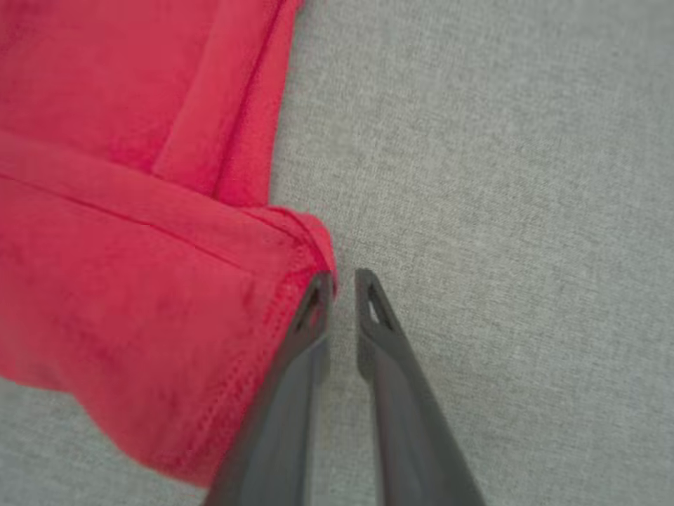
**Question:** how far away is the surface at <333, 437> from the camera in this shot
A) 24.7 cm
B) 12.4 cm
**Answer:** B) 12.4 cm

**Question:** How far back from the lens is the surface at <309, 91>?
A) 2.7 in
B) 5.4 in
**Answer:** B) 5.4 in

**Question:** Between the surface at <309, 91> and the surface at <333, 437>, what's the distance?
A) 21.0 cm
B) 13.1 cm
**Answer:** B) 13.1 cm

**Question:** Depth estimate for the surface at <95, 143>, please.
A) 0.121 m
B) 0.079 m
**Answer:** A) 0.121 m

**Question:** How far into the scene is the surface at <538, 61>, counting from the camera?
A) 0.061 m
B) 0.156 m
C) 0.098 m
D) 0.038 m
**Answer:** B) 0.156 m

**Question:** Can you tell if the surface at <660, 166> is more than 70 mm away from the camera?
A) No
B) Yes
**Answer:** B) Yes

